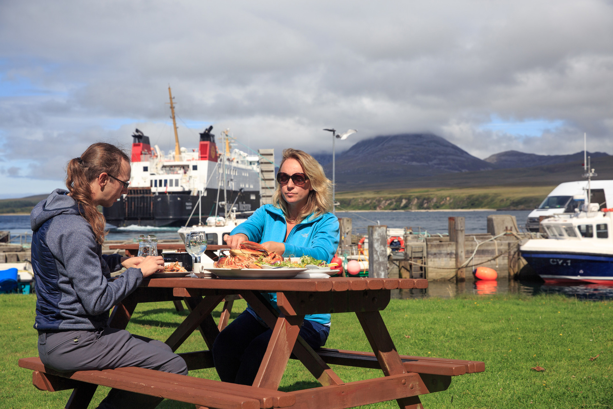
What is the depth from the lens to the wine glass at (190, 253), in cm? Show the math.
Edge pixels: (190, 231), (190, 271)
Physical span across the line of sight ≈ 24.4 cm
Apparent span = 271 − 231 = 40 px
Focal length ≈ 540 px
Distance from the camera = focal length × physical span / apparent span = 540 × 24.4 / 40 = 329.4 cm
